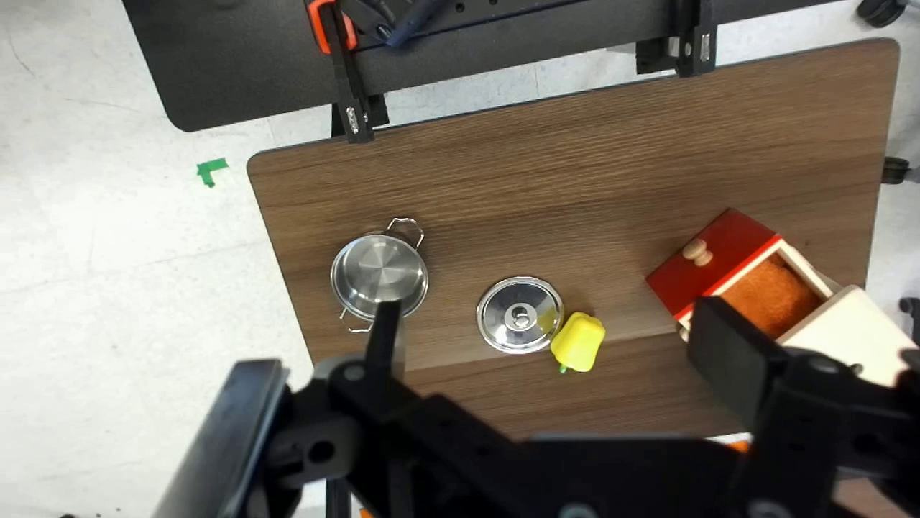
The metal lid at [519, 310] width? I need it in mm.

96 mm.

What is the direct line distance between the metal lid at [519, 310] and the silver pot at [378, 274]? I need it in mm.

161 mm.

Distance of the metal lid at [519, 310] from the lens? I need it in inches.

23.2 in.

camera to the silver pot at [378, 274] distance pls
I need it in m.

0.574 m.

